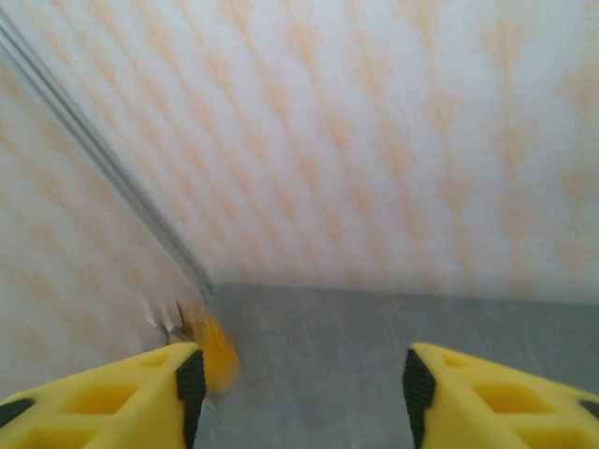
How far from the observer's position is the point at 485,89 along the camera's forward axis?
1.332 feet

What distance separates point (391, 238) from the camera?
0.62 meters

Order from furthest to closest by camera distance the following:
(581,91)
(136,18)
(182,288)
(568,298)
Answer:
(182,288) > (568,298) > (136,18) > (581,91)

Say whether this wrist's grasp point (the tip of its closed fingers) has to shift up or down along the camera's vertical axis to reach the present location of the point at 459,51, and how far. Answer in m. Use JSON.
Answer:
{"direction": "up", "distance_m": 0.218}

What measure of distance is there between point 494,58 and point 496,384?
40.7 centimetres

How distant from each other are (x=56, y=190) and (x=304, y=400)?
0.59m

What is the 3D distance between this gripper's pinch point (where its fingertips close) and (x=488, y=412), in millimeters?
45

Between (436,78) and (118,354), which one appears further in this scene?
(118,354)

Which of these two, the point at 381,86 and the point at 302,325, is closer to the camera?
the point at 381,86

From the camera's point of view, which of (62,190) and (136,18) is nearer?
(136,18)

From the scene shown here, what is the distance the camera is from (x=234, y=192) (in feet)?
2.27

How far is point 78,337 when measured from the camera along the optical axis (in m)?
0.70

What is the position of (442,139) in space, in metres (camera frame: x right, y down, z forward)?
(0.177, -0.104, 0.465)

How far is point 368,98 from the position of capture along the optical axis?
0.47m

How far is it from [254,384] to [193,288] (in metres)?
0.38

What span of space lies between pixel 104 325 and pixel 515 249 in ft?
2.54

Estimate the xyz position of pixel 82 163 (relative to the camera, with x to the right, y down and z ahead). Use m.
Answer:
(-0.439, -0.116, 0.723)

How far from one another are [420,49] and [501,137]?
14.3 centimetres

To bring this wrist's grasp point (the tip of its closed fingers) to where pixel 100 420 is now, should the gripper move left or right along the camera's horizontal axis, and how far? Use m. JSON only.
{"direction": "left", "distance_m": 0.032}

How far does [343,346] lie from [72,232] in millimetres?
558

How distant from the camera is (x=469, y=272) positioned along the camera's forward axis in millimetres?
601

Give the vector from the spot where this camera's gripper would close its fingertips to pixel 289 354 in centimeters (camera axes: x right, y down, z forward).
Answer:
(-2.6, 21.2, 58.7)

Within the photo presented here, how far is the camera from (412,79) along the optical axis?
16.87 inches

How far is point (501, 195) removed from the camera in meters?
0.48

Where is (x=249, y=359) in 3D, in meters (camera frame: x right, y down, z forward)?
(-0.104, 0.268, 0.706)

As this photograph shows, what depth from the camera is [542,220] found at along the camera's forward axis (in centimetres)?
48.7

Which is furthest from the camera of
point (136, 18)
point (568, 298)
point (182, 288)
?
point (182, 288)
